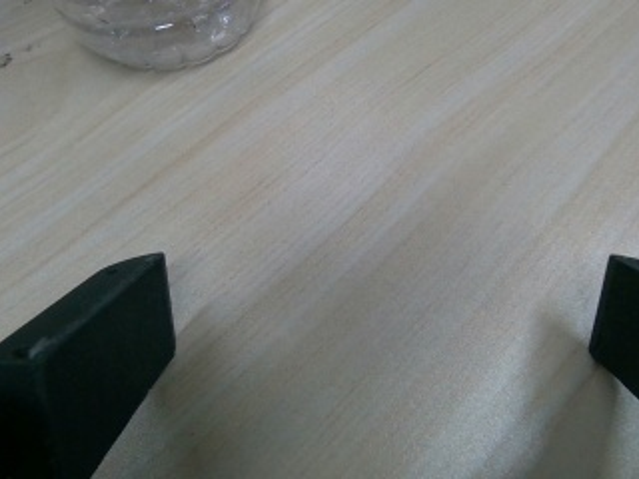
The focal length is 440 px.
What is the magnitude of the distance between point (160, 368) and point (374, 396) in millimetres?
43

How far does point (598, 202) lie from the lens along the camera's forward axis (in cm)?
11.0

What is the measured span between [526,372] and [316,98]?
9.4 centimetres

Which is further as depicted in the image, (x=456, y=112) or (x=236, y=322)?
(x=456, y=112)

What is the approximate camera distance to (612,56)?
134 millimetres

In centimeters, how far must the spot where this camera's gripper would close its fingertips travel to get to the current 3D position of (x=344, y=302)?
1.7

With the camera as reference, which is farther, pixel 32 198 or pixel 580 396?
pixel 32 198

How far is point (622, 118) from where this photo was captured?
4.80 inches

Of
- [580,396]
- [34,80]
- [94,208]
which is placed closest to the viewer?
[580,396]

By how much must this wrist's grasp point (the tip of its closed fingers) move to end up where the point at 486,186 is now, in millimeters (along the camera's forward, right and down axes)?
(1, 29, -22)

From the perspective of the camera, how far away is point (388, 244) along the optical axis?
0.353ft

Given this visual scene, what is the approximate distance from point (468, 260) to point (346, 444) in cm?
5.1

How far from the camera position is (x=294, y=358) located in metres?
0.096

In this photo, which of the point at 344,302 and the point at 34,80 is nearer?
the point at 344,302

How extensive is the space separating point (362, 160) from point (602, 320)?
0.069 meters

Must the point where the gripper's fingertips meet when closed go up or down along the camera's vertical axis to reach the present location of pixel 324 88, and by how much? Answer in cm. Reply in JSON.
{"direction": "up", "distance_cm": 5.4}

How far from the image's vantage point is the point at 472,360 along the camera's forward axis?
9.4 cm

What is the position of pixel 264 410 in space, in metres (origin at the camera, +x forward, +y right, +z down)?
(0.092, -0.011, 0.036)

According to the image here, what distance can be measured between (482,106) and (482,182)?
0.090ft

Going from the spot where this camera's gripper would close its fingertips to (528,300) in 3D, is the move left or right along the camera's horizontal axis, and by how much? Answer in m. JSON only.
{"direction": "right", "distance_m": 0.033}

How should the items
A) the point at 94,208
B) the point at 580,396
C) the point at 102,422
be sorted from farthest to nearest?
1. the point at 94,208
2. the point at 580,396
3. the point at 102,422

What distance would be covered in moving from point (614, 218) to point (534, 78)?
0.051 metres

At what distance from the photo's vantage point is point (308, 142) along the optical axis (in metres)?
0.123

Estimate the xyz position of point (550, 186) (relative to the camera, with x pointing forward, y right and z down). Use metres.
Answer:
(0.113, 0.062, -0.014)

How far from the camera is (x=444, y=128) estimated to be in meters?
0.123

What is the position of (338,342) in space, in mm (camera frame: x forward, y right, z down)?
(97, 4, 23)

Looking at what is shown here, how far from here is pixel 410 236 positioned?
0.108 m
